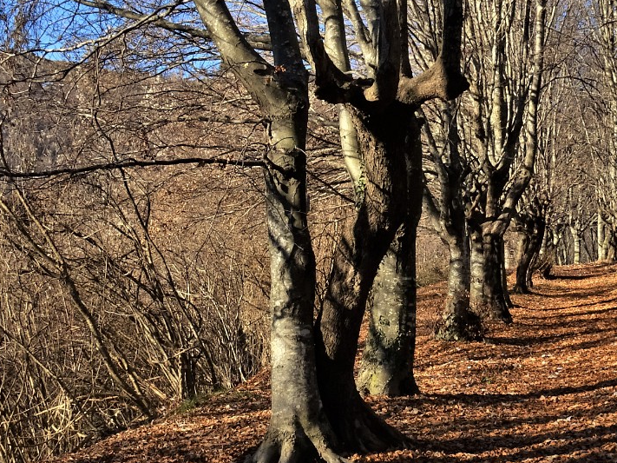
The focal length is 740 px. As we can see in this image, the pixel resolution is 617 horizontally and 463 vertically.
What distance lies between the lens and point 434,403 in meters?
6.90

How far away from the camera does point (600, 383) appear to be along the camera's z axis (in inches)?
290

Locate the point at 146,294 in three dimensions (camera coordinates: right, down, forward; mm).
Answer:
(-1810, 702, 8736)

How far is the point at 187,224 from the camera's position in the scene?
9218mm

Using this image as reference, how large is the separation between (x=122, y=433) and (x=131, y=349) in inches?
73.5

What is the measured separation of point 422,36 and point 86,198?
5.04 metres

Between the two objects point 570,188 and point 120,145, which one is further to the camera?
point 570,188

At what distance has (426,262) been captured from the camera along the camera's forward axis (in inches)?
1022

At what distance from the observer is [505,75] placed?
1169cm

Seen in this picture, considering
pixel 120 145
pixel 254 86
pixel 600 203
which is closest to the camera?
pixel 254 86

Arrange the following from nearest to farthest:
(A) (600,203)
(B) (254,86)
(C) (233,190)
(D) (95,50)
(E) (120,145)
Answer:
(B) (254,86) < (D) (95,50) < (E) (120,145) < (C) (233,190) < (A) (600,203)

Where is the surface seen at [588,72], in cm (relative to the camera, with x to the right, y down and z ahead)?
(810, -459, 2025)

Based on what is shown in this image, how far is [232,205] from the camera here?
10017mm

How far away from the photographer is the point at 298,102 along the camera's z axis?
4686mm

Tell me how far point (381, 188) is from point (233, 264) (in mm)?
5173

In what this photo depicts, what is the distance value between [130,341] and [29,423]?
4.31 feet

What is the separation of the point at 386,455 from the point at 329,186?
4034mm

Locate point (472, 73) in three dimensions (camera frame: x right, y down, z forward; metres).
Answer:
(2.60, -2.51, 11.33)

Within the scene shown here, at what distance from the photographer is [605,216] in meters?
30.4

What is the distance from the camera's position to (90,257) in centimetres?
774

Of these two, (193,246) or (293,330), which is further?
(193,246)

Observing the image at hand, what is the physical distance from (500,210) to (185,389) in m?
6.45
